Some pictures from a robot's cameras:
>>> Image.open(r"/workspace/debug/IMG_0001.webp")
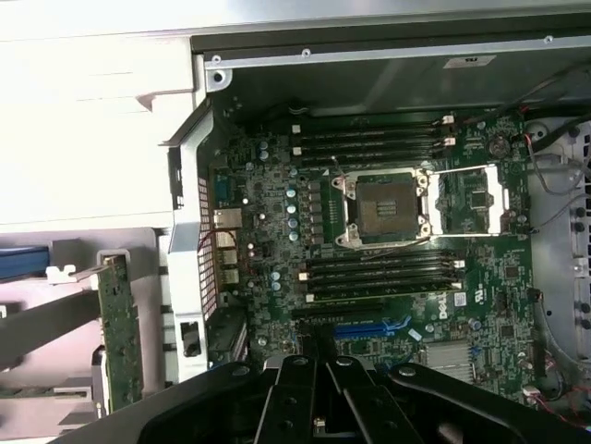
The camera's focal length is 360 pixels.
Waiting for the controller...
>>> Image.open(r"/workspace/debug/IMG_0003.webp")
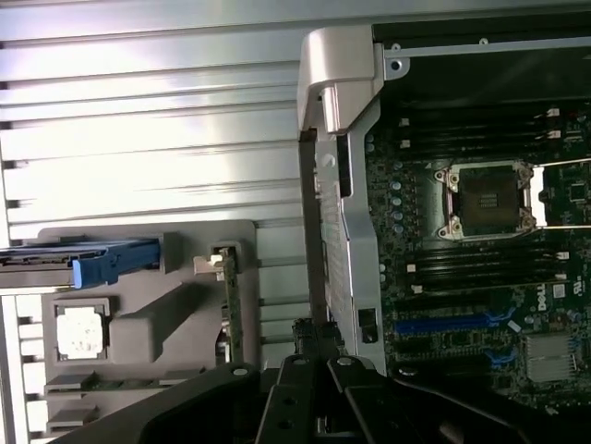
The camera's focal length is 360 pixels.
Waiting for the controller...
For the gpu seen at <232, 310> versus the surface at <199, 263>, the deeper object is the gpu seen at <232, 310>.
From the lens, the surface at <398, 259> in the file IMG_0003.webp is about 0.353 meters away.
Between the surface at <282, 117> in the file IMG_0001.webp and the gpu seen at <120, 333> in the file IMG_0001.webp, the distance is 0.241 meters.
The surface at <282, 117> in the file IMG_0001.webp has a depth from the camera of 0.344 meters.
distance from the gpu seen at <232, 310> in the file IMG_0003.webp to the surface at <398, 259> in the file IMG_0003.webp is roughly 0.167 meters
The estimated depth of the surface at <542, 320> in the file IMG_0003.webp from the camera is 0.359 meters.
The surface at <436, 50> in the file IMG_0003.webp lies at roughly 0.202 meters from the camera.
